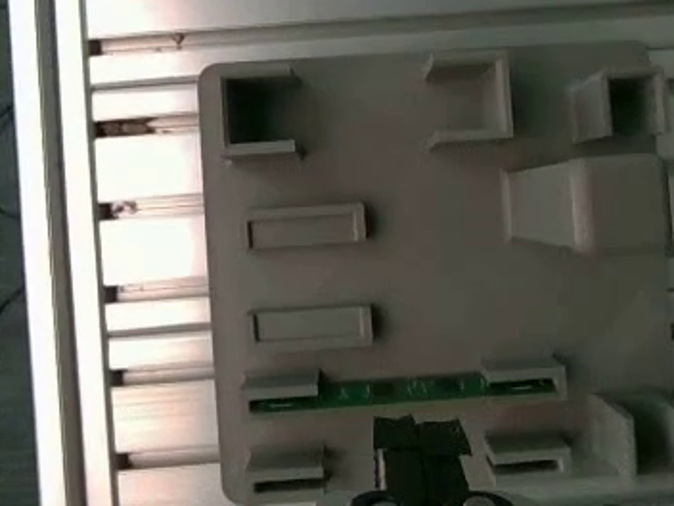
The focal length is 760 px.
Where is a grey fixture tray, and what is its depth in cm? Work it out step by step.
Position in the image: (439, 229)
Opposite edges: (211, 289), (664, 263)
Apparent span = sqrt((664 - 211)^2 + (289 - 263)^2) = 454 px
Physical span: about 21.6 cm
Distance from the camera = focal length * physical span / apparent span = 760 * 21.6 / 454 = 36.2 cm
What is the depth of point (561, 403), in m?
0.358
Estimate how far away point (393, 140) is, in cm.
36.1
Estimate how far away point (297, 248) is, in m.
0.356
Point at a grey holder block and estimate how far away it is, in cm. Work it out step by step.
Position in the image: (596, 206)
Opposite edges: (582, 160), (589, 254)
Apparent span = sqrt((589 - 582)^2 + (254 - 160)^2) = 94 px
Physical span: about 2.8 cm
Distance from the camera = focal length * physical span / apparent span = 760 * 2.8 / 94 = 22.6 cm
